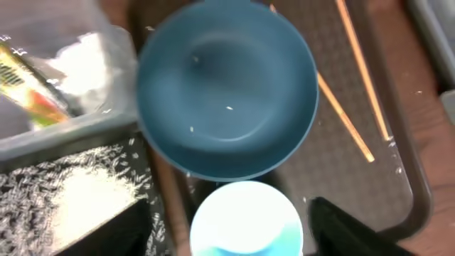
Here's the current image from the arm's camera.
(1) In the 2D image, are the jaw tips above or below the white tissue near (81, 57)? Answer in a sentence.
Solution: In the 2D image, the jaw tips are below the white tissue near (81, 57).
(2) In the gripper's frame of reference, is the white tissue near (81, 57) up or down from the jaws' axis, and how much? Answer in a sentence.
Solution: The up/down offset of the white tissue near (81, 57) from the tool axis, in the gripper frame, is 2.9 centimeters up.
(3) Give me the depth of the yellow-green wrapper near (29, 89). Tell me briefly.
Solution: Maybe 24.2 centimeters.
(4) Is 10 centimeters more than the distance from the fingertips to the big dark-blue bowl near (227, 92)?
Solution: No.
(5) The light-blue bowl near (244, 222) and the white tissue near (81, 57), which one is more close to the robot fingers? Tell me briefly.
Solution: Nearer: the light-blue bowl
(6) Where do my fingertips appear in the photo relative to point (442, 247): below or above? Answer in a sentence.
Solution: The fingertips appear above point (442, 247) in the photo.
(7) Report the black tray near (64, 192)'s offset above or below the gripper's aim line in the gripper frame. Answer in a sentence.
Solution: The TCP, moving up or down in the gripper's frame to center on the black tray near (64, 192), needs to go 12.6 centimeters down.
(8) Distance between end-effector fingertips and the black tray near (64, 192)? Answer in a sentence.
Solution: The fingertips are 28.6 centimeters from the black tray near (64, 192).
